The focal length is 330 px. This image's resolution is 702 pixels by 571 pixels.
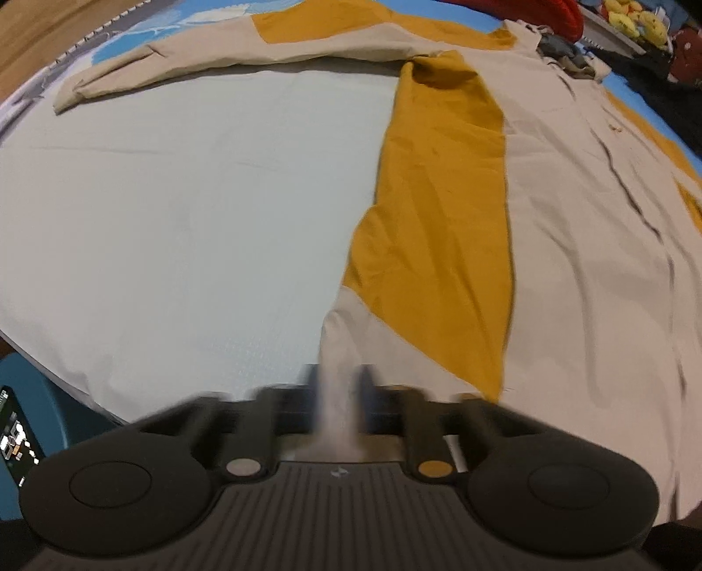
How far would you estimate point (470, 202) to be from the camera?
220 mm

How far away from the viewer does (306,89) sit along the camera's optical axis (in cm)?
28.0

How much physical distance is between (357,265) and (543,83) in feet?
1.451

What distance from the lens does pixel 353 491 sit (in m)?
0.054

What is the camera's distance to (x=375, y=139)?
24.7 centimetres

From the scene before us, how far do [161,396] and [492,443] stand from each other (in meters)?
0.160

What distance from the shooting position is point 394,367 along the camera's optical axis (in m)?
0.170

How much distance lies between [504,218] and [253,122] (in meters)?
0.222

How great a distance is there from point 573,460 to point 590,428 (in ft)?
0.516

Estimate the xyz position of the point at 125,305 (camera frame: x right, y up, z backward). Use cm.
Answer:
(-13.5, -0.8, -17.3)

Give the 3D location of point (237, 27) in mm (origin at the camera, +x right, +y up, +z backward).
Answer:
(-154, 391, -345)

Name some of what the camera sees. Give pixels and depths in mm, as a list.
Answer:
- bed (176, 220): 202 mm

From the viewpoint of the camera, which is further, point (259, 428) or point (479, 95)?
point (479, 95)

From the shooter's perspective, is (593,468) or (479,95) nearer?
(593,468)

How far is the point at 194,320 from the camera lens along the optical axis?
172 millimetres

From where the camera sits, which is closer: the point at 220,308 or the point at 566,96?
the point at 220,308

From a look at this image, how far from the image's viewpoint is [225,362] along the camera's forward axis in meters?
0.163

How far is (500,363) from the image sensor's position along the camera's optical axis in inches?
6.86
